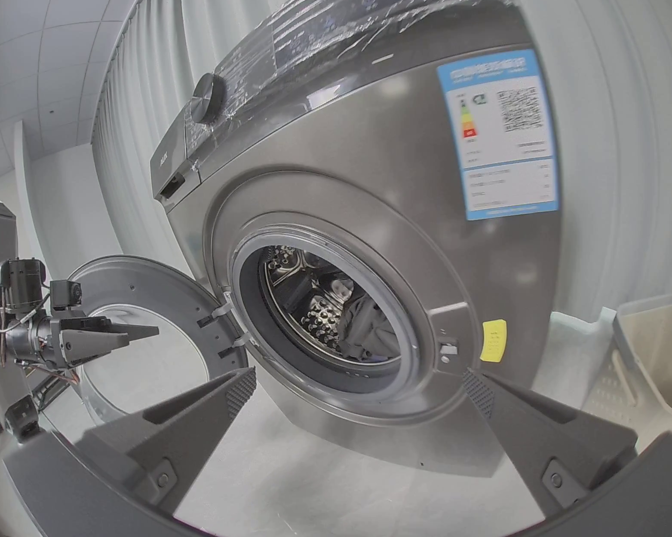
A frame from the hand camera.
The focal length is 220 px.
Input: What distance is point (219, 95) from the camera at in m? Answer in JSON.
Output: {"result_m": 0.184}
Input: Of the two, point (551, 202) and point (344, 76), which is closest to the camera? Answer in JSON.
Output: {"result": "point (551, 202)"}
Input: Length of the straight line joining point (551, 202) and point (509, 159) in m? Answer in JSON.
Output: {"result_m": 0.042}
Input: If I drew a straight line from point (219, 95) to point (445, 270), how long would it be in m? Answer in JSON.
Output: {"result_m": 0.286}
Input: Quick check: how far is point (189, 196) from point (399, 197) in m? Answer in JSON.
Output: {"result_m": 0.324}
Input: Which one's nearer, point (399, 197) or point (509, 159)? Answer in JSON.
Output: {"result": "point (509, 159)"}
